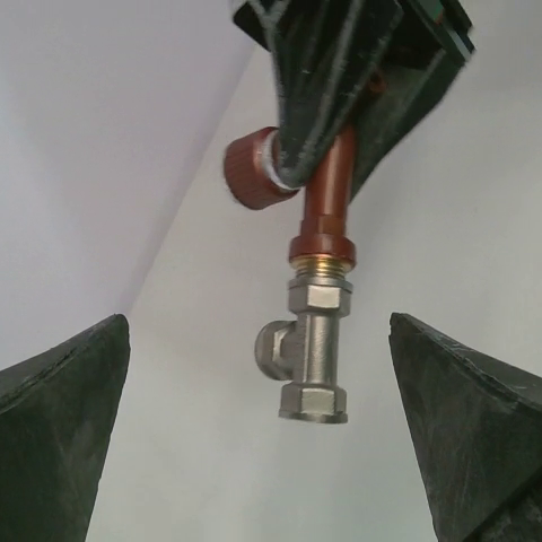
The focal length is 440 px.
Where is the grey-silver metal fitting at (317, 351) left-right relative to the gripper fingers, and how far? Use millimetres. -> right 20 millimetres
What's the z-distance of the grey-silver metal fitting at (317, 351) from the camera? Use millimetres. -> 147 millimetres
